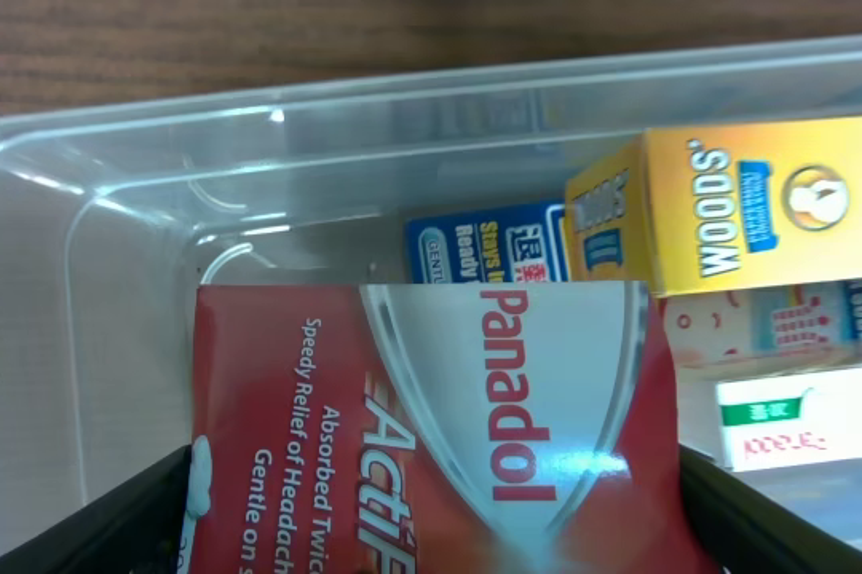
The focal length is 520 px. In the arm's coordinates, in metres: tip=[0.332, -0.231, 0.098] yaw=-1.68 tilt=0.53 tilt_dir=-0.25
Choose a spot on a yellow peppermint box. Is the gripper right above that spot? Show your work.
Yellow peppermint box: at (743, 206)
Spot straight below the gripper: (411, 472)
Offset right in the picture ≈ 0.079 m
Offset up in the picture ≈ 0.056 m
Picture right, in the arm's axes = (cos(yaw), sin(yaw)) = (cos(-1.68), sin(-1.68)) = (-0.109, -0.994)
Picture up, in the arm's axes = (-sin(yaw), cos(yaw)) = (0.994, -0.109)
Move = offset right × picture right + offset up × picture up = 0.079 × (-0.109, -0.994) + 0.056 × (0.994, -0.109) = (0.047, -0.085) m
Goal = tip + move = (0.332, -0.231) + (0.047, -0.085) = (0.379, -0.316) m
Length of the move = √(0.047² + (-0.085)²) = 0.097 m
Lined up (within 0.02 m)? 0.097 ≥ 0.02, so no
